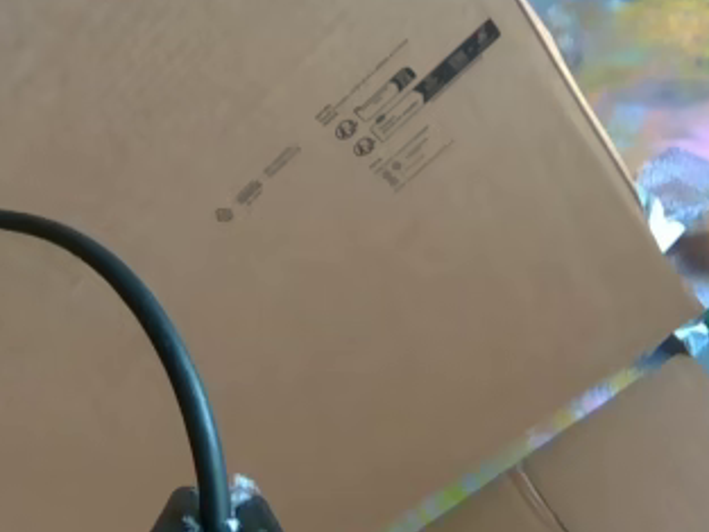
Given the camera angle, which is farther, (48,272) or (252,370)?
(252,370)

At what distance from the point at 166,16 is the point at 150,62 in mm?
28

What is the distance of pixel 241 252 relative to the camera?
545 mm

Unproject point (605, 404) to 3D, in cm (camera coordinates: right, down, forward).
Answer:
(32.1, 18.0, 102.8)

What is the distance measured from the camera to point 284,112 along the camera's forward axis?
476mm

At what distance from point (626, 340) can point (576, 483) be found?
21.7 cm

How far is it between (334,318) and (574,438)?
52.2cm

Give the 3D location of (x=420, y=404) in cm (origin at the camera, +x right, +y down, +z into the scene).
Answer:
(6.7, 14.9, 81.8)

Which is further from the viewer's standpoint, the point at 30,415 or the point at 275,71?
the point at 30,415

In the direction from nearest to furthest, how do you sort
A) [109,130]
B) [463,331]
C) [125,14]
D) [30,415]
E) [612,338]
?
[125,14], [109,130], [30,415], [463,331], [612,338]

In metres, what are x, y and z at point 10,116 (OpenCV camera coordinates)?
(-0.191, -0.084, 0.384)

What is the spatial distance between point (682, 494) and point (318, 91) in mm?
729

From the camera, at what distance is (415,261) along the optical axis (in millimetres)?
644

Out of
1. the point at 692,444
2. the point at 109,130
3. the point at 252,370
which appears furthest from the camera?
the point at 692,444

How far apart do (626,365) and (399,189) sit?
20.45 inches

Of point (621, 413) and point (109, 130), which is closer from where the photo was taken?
point (109, 130)

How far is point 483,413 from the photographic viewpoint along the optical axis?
2.965 ft

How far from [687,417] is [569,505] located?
0.593 ft

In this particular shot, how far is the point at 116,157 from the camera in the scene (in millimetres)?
437

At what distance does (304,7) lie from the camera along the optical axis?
42.9cm

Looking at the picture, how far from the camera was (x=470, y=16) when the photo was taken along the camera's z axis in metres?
0.49

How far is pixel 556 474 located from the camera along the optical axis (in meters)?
1.03

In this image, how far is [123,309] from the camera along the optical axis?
0.53 m
